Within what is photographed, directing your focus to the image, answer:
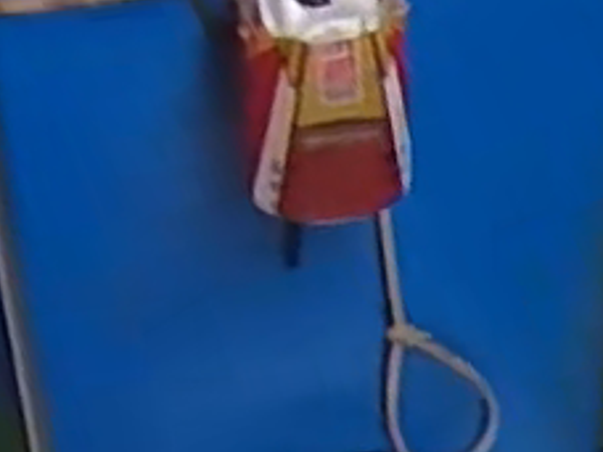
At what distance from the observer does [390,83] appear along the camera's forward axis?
57.5 centimetres

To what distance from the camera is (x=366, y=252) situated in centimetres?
70.1

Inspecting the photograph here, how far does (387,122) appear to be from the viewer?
584 mm

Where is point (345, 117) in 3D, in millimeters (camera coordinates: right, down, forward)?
(17, -42, 581)

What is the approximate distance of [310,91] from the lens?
1.881ft

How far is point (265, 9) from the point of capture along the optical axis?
1.881 feet

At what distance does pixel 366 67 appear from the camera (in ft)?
1.868

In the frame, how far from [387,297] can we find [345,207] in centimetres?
11.3

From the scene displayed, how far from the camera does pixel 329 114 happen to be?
581mm

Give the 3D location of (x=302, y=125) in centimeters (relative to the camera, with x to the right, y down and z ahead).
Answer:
(0.1, -3.9, 58.2)

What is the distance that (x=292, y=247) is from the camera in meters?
0.709

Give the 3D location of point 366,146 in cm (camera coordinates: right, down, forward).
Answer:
(2.5, -3.1, 59.4)

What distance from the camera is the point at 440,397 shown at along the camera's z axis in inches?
29.54
